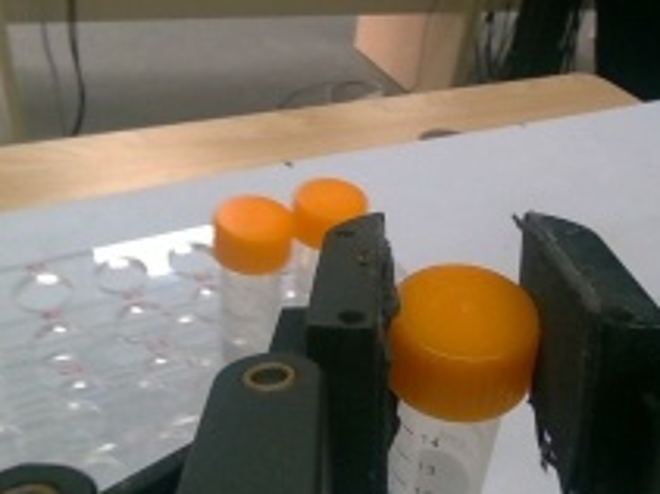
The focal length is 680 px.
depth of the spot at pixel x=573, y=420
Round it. ~8 centimeters
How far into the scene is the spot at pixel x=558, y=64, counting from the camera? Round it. ~156 centimeters
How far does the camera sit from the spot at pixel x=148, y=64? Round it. ~212 centimeters
